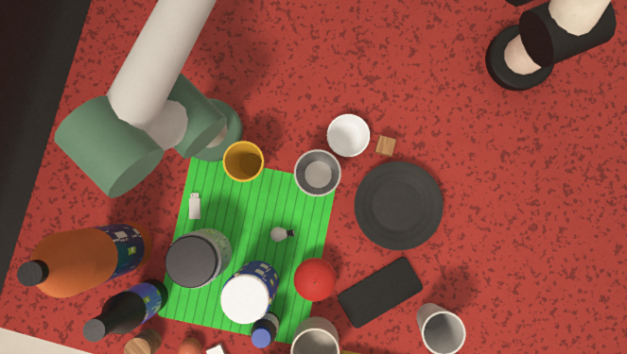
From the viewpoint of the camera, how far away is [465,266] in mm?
934

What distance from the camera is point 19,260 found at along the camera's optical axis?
95.3 cm

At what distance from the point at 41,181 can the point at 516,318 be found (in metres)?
0.882

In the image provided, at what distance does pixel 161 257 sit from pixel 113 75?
34.2cm

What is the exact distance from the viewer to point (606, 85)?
3.074 feet

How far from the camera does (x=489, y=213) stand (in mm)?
936

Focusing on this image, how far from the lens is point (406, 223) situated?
0.935m

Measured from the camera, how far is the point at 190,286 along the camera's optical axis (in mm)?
823

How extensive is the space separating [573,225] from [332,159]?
451 millimetres

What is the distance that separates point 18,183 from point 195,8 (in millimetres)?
549

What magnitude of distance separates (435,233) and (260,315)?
13.66 inches

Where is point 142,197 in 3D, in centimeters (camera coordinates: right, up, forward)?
(-30.7, -3.7, 95.1)

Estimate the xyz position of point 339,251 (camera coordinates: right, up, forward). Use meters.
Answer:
(0.046, -0.133, 0.940)

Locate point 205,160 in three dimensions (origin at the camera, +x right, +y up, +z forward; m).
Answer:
(-0.189, 0.028, 0.924)

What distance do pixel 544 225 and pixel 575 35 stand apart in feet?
1.192

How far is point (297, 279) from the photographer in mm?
883

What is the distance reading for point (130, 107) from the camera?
0.617m

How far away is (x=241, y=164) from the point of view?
3.089 feet
